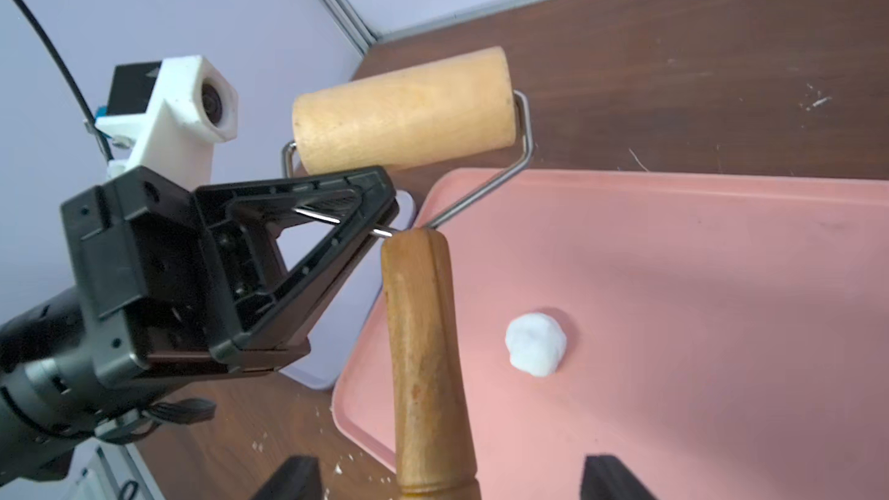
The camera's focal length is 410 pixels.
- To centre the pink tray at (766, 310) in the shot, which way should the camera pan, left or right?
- right
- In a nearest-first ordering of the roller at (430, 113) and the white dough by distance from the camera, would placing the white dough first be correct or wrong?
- wrong
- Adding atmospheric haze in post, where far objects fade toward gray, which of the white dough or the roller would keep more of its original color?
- the roller
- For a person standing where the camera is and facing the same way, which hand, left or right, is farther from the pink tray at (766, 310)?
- left
